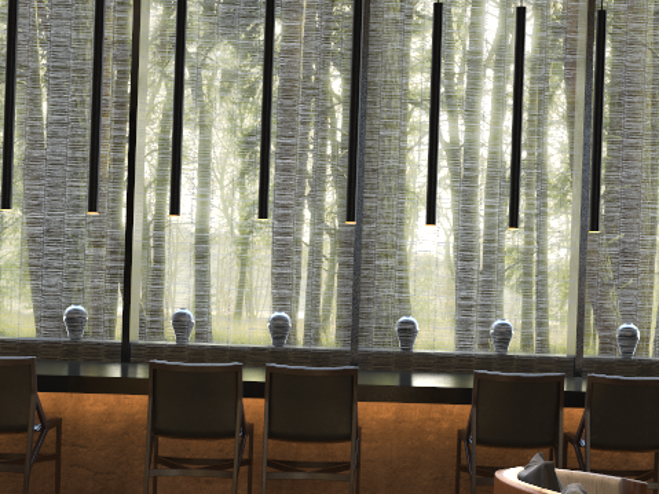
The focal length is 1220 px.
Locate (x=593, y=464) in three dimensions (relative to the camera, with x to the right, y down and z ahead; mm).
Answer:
(1498, 1233, 6790)

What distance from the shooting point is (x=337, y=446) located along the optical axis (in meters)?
6.82

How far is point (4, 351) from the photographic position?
8.14 m

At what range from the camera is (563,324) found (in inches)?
825

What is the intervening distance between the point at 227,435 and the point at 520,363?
2652mm

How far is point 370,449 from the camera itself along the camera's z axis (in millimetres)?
6820

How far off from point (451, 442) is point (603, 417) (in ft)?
3.44

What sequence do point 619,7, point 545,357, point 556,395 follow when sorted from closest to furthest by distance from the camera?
point 556,395, point 545,357, point 619,7

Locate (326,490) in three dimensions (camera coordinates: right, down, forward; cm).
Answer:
(-1, 137, 682)

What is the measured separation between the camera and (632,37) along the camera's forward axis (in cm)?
812

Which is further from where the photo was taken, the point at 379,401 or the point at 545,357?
the point at 545,357

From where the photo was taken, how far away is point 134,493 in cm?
684

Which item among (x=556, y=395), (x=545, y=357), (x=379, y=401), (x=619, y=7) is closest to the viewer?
(x=556, y=395)

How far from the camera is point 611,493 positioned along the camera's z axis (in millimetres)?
4410

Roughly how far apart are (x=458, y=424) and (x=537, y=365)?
4.73ft

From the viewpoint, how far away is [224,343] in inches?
320

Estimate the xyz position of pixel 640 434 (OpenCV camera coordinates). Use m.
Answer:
(1.58, 0.95, 6.06)

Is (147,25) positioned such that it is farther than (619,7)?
No

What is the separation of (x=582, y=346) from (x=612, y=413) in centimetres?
198

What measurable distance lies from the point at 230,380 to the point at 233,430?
0.26 m

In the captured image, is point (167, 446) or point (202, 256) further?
point (202, 256)

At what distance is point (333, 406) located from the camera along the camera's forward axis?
240 inches

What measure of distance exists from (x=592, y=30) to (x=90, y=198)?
3.49m
